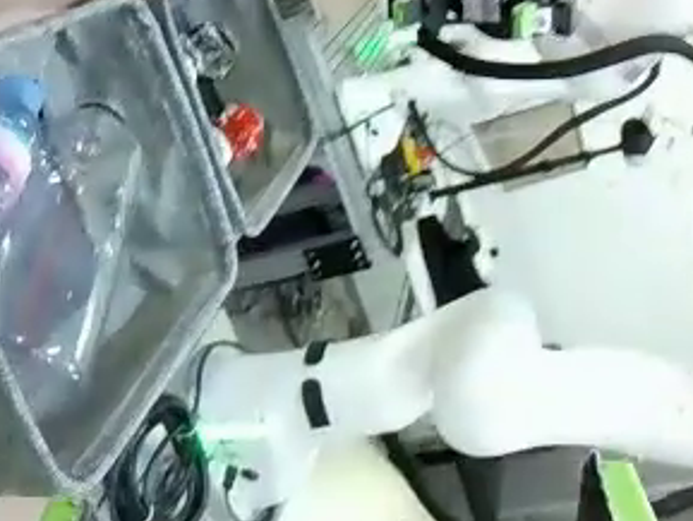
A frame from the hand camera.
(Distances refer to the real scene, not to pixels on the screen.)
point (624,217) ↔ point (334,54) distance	197.3 cm.
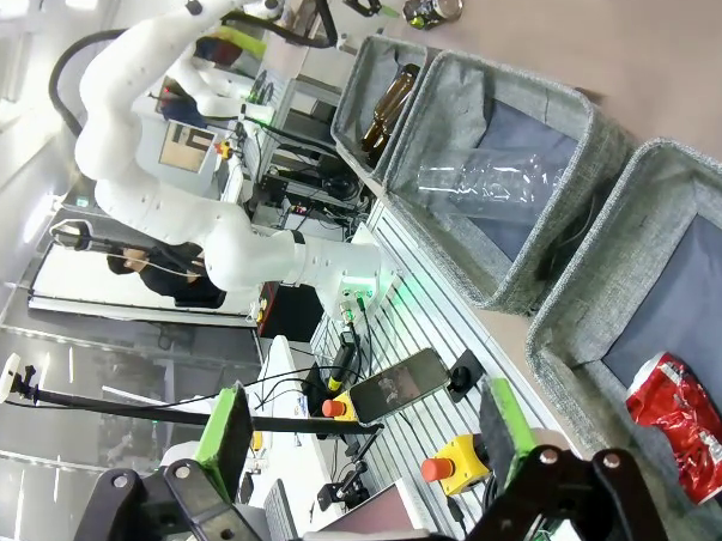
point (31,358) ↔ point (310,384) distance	302.3 cm.
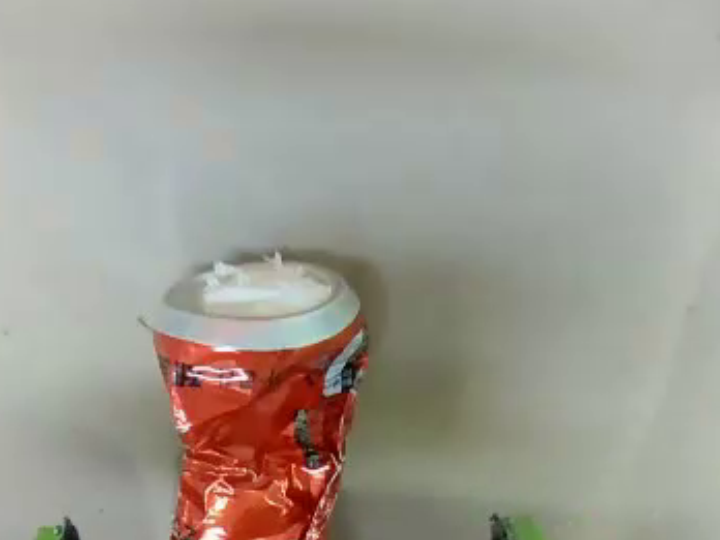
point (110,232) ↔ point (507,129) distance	11.7 cm.
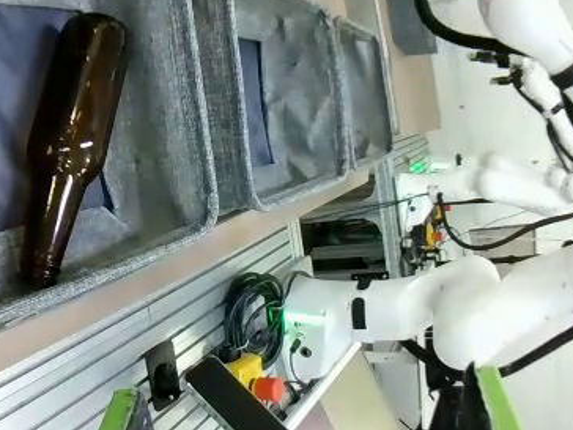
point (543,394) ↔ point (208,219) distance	387.2 cm.
